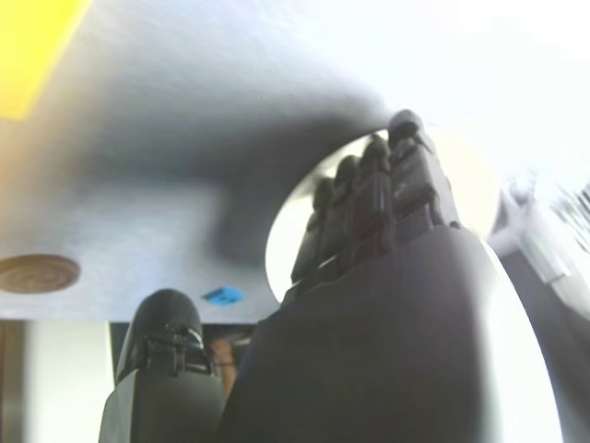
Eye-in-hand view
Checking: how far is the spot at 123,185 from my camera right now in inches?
6.3 in

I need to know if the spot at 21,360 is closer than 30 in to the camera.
yes

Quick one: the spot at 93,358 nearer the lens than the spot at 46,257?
no

